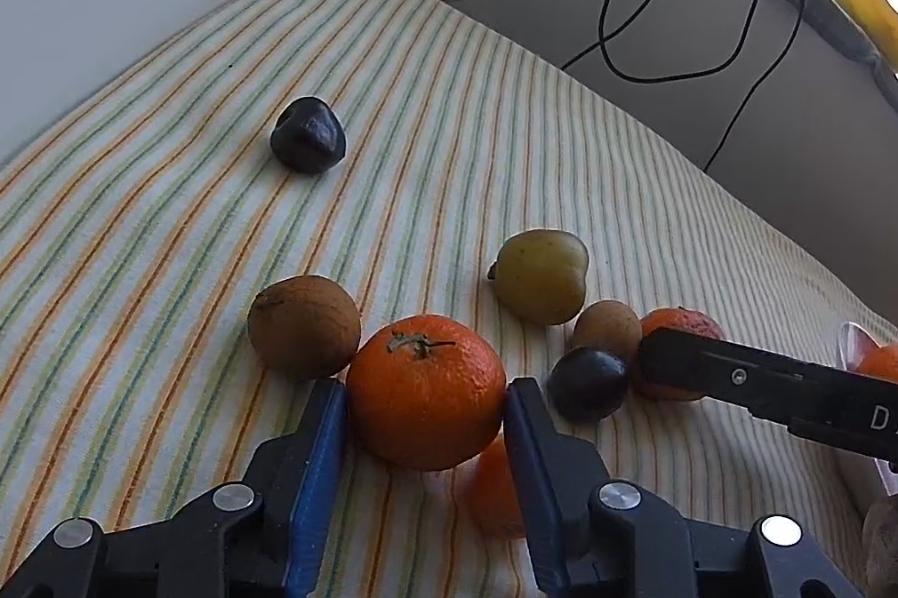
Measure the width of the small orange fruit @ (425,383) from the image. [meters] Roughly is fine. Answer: Approx. 0.03m
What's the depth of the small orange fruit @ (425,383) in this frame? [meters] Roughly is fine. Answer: Approx. 0.11m
